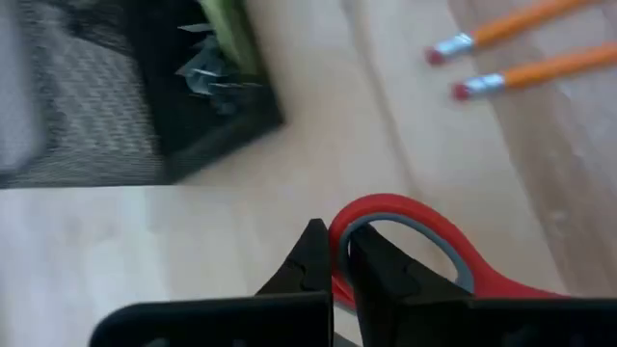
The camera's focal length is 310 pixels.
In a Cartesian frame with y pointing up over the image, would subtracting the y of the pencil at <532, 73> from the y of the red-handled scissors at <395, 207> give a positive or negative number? negative
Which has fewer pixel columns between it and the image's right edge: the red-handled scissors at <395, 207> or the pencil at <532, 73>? the pencil
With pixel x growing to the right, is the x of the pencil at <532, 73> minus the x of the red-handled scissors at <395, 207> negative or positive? positive
